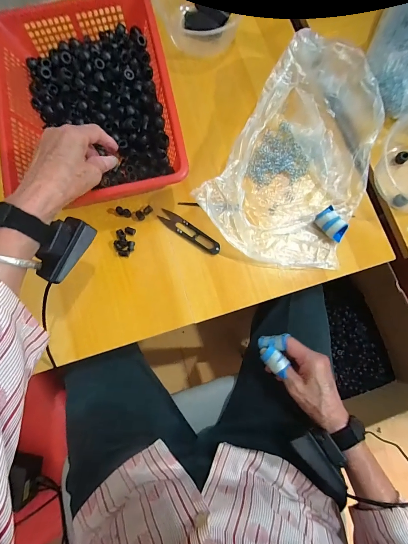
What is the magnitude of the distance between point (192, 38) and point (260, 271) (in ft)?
1.309

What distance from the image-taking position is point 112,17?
390 millimetres

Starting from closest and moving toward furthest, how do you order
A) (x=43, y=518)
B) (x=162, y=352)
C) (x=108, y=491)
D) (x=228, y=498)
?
(x=228, y=498)
(x=108, y=491)
(x=43, y=518)
(x=162, y=352)

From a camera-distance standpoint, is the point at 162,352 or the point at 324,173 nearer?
the point at 324,173

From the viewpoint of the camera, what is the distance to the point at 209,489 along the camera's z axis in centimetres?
31.1

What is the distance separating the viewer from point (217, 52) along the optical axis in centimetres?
43.7

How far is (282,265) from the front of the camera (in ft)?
1.233

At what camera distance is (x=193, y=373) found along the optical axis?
834mm

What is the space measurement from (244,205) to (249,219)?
20 mm

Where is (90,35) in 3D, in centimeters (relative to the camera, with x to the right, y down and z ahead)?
(-17.0, -35.7, 40.4)

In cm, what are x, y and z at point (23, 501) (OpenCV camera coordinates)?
(-31.9, 40.6, 47.3)

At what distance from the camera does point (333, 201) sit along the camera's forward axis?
38.9 cm

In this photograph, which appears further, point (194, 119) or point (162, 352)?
point (162, 352)

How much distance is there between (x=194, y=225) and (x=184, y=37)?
31.9 cm

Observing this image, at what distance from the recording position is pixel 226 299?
1.218 feet

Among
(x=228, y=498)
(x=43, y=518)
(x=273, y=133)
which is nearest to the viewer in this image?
(x=228, y=498)

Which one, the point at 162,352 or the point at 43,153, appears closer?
the point at 43,153

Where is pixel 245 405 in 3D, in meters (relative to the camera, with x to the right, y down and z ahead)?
(0.064, 0.205, 0.412)

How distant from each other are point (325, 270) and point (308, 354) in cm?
11.8

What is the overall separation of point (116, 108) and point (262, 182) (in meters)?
0.236

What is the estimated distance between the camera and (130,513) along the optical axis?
307 millimetres

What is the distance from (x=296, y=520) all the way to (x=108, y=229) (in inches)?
16.66

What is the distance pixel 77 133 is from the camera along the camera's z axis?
0.923ft
